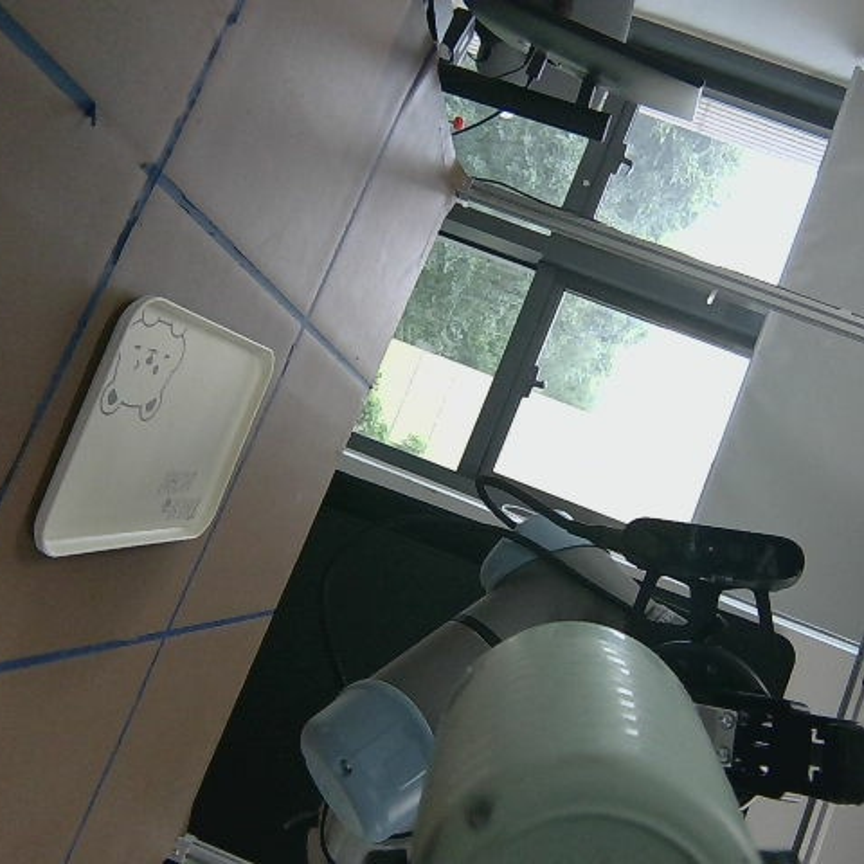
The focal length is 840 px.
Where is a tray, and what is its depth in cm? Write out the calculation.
Position in the image: (179, 387)
Opposite edges: (112, 548), (206, 320)
Size in pixels = sqrt((206 - 112)**2 + (548 - 320)**2) = 247 px
True size ~ 22.4 cm
Distance from the camera = focal length * true size / size in pixels = 840 * 22.4 / 247 = 76.2 cm
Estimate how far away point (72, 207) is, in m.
0.550
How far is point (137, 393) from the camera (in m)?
0.708
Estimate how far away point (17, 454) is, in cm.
58.8
